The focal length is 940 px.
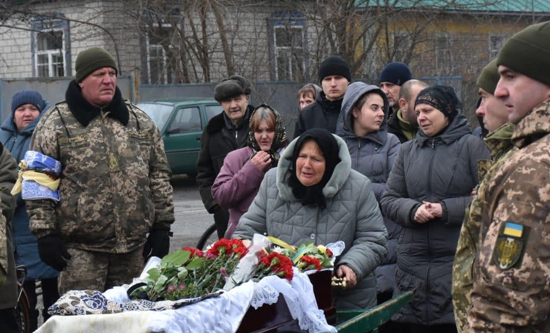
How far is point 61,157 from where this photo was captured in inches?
218

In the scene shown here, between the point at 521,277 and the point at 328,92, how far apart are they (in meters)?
4.74

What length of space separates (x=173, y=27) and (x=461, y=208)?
694 inches

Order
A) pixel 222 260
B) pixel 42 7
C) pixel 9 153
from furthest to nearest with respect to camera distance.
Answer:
pixel 42 7 → pixel 9 153 → pixel 222 260

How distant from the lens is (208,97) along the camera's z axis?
20558 mm

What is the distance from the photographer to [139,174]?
224 inches

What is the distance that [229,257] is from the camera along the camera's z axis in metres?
4.28

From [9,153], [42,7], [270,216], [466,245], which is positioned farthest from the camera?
[42,7]

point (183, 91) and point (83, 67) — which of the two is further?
point (183, 91)

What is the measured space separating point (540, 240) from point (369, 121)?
325 centimetres

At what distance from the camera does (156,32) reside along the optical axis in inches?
912

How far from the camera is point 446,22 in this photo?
20074 mm

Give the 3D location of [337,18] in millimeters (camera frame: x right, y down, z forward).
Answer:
(1221, -2884, 18346)

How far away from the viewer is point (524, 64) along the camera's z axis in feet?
9.43

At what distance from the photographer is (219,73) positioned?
71.5 ft

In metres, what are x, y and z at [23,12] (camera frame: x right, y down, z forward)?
(-6.99, -4.28, 26.27)

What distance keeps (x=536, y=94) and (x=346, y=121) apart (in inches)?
125

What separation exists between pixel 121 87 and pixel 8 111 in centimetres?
244

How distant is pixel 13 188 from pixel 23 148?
1205mm

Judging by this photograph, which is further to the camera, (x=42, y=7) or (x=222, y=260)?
(x=42, y=7)

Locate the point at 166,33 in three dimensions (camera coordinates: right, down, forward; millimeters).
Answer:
(-2690, -3313, 23391)

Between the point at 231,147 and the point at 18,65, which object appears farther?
the point at 18,65

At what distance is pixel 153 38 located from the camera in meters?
23.6
